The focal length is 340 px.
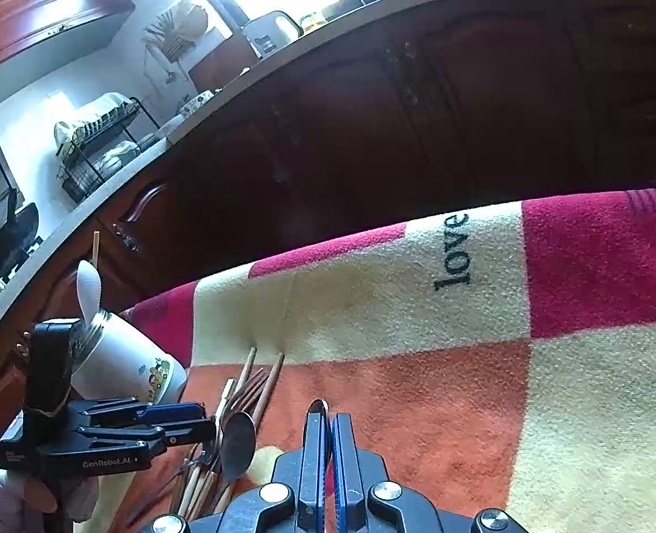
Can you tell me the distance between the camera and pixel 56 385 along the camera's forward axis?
15.8cm

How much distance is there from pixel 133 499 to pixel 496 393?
338 mm

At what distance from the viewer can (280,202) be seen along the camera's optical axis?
1134 millimetres

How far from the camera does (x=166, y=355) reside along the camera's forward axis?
0.351 metres

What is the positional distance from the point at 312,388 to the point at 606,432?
205 millimetres

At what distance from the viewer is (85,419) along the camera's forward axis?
0.194 m

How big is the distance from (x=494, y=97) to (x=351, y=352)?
0.749 meters

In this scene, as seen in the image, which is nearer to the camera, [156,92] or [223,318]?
[223,318]

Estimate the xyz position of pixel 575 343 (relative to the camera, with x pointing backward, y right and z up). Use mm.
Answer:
(-152, 140, -35)

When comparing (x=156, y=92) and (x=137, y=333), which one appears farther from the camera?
(x=156, y=92)

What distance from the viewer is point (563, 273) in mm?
171

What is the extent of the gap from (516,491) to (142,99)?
7.030 feet

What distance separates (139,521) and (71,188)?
4.930ft

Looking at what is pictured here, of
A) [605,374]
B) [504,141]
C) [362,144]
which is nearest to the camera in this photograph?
[605,374]

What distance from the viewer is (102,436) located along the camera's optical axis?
0.174 metres

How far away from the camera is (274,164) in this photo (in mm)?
1035

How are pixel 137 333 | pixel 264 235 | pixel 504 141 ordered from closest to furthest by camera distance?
1. pixel 137 333
2. pixel 504 141
3. pixel 264 235

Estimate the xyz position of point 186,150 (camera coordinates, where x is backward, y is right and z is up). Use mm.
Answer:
(-1084, -484, 428)

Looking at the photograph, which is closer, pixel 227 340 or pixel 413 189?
pixel 227 340

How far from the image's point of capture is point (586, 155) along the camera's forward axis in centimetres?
65.1

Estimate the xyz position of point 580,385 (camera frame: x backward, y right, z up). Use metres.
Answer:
(-0.140, 0.138, -0.056)

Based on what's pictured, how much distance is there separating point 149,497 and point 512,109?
96.6cm

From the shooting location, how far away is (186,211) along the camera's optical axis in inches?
44.41
